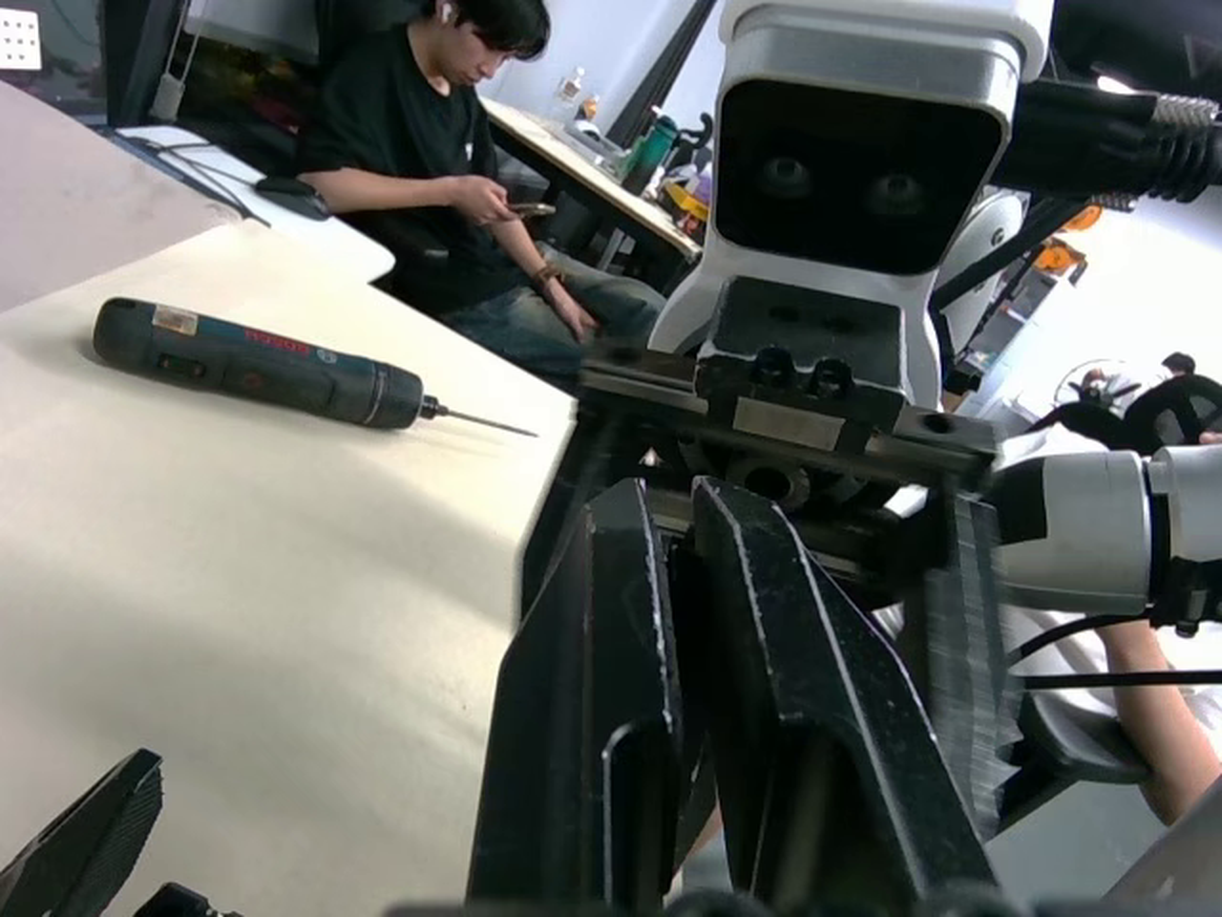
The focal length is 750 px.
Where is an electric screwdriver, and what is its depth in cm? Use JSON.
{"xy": [251, 365], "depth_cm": 38.9}
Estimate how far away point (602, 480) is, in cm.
13.7
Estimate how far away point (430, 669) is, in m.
0.327
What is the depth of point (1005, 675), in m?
0.102
